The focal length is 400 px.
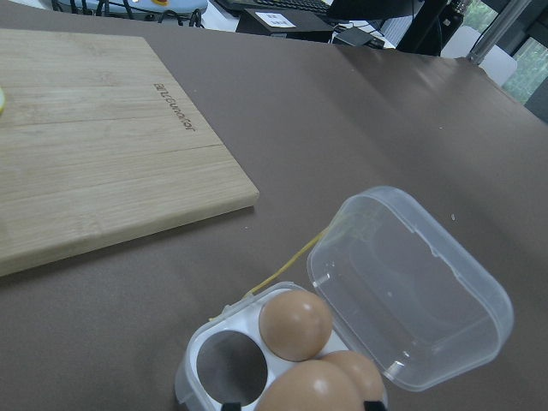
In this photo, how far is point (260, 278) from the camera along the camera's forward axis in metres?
0.309

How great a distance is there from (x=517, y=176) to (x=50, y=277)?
713mm

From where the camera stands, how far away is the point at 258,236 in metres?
0.338

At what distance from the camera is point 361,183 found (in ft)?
1.512

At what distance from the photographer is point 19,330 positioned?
8.54 inches

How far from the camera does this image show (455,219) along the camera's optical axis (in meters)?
0.497

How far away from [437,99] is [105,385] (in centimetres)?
75.9

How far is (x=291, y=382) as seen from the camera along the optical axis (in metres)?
0.156

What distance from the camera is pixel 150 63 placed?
41.0 centimetres

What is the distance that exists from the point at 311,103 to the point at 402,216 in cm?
36.3

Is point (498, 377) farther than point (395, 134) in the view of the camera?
No

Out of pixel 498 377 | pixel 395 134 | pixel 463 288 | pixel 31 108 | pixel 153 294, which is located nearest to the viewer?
pixel 463 288

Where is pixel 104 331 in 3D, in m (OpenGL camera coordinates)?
(-0.100, -0.073, -0.235)

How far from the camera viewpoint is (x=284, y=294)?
0.245 m

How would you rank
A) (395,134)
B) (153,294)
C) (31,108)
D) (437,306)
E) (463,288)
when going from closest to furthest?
(463,288)
(437,306)
(153,294)
(31,108)
(395,134)

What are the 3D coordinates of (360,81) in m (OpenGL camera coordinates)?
(0.144, 0.212, -0.670)

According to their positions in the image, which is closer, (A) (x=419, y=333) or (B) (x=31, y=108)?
(A) (x=419, y=333)

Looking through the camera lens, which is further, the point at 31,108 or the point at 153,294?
the point at 31,108

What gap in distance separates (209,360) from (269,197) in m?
0.187

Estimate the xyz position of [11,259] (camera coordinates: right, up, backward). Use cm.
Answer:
(-14.9, -3.0, -22.5)

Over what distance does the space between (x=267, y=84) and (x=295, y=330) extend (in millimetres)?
379

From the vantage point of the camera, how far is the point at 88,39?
1.291 feet

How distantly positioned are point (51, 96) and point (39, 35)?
9.1cm
